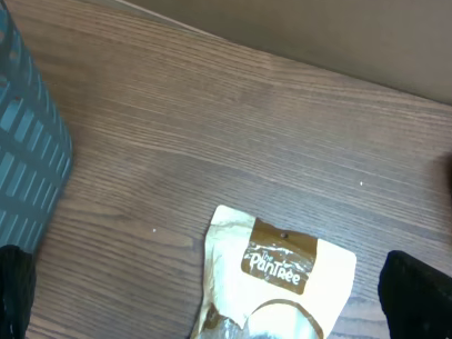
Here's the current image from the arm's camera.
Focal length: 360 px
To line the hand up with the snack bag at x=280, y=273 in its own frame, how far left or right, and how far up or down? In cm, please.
right by 7.7 centimetres, down by 20.4 centimetres
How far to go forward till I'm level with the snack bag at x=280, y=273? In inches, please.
7.5 inches
